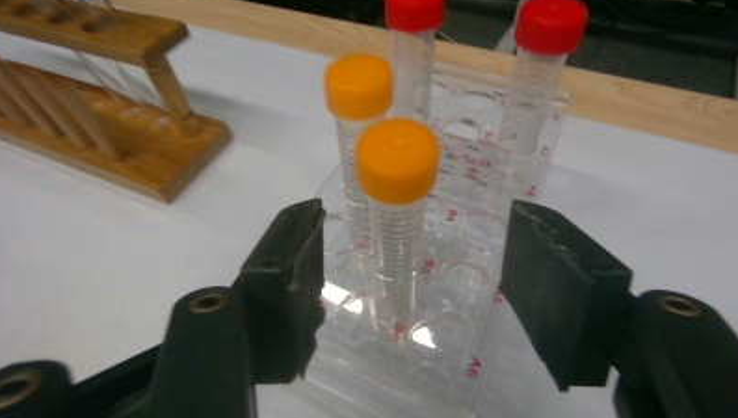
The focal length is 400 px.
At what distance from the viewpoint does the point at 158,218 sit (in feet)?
0.811

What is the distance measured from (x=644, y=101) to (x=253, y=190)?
313 mm

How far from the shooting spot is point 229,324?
0.206 feet

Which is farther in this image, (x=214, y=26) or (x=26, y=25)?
(x=214, y=26)

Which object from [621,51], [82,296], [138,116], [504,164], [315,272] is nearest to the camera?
[315,272]

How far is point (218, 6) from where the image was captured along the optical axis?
1.561 ft

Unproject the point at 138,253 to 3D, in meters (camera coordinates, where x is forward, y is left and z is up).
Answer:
(0.231, 0.132, -0.026)

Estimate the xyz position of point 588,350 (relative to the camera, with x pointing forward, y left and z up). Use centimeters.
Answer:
(7.2, -4.0, -2.6)

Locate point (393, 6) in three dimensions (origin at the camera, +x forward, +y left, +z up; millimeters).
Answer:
(140, -8, 70)

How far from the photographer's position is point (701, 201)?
0.231 metres

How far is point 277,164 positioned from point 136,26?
0.358 feet

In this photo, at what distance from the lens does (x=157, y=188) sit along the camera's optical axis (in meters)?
0.243

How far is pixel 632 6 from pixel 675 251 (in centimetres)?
180.8

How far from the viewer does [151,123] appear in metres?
0.283

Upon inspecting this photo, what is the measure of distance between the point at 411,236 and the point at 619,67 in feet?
5.113

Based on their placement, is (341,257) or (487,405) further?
(487,405)

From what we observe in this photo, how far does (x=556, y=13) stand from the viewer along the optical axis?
125mm

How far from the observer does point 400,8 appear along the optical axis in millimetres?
138

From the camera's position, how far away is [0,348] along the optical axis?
20.0cm

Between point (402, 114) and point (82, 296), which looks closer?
point (402, 114)

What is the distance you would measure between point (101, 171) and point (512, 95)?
0.252 m

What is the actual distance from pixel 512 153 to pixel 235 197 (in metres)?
0.169

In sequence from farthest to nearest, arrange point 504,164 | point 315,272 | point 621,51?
point 621,51, point 504,164, point 315,272
